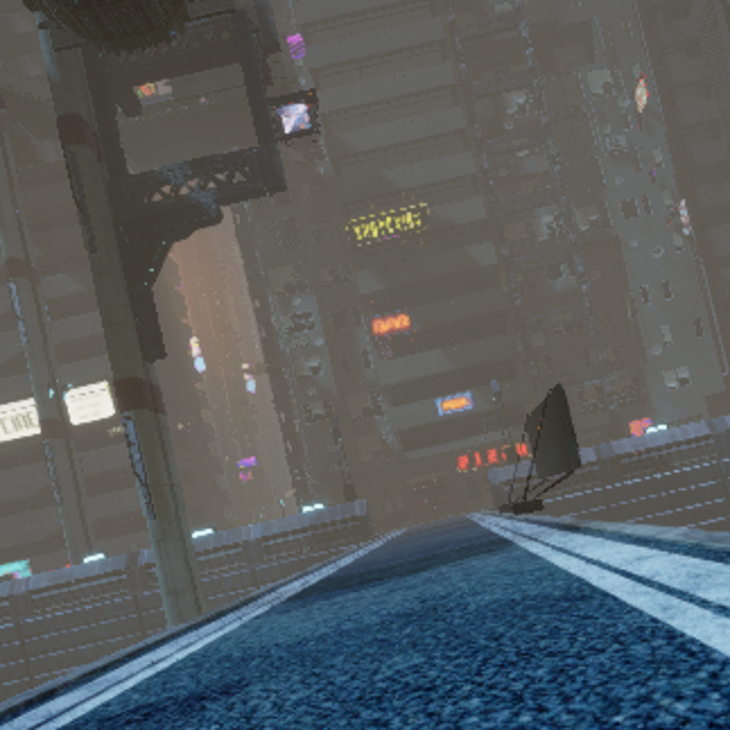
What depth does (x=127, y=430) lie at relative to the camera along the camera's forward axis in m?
24.8

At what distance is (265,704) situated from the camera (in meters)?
2.82

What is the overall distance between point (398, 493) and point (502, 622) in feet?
150

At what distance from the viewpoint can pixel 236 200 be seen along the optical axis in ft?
90.1

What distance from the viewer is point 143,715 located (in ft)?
10.6

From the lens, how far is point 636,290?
161ft

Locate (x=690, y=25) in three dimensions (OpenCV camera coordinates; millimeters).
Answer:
(23376, -23506, 53821)

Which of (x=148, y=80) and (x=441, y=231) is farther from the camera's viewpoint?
(x=441, y=231)

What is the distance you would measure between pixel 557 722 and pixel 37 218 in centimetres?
5838

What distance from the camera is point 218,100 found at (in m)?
46.2

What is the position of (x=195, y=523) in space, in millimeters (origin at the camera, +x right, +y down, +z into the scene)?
(-12799, 12504, 56047)

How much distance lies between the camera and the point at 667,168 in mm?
50402

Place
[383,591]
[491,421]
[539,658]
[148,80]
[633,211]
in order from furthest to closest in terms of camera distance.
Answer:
[633,211], [491,421], [148,80], [383,591], [539,658]

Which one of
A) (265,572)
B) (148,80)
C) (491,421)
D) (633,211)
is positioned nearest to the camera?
(148,80)

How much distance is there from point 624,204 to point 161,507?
128 ft

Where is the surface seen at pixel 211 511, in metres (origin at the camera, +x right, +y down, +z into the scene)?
(-12.37, 12.43, 59.88)

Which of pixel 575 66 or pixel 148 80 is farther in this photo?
pixel 575 66

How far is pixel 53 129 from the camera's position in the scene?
165 ft

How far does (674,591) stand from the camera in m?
3.08

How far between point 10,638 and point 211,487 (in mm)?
25758

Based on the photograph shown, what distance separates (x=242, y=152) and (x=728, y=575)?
2616 cm

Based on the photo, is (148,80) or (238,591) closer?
(148,80)

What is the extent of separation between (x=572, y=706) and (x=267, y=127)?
90.1 feet
